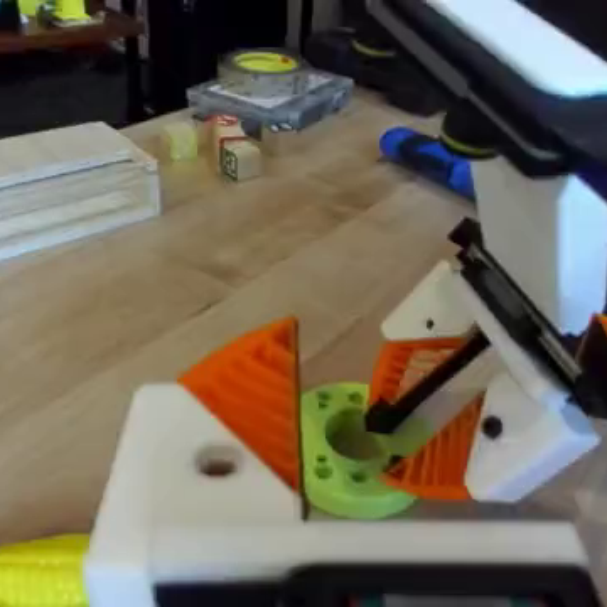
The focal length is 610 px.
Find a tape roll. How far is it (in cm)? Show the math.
Pixel: (262, 73)
Edge pixels: (220, 73), (306, 73)
Apparent size = 306 - 220 = 86 px
Actual size ≈ 10.5 cm
Distance = focal length * actual size / apparent size = 610 * 10.5 / 86 = 74.5 cm
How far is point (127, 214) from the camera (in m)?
0.54
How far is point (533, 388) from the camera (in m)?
0.25
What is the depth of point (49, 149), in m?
0.54
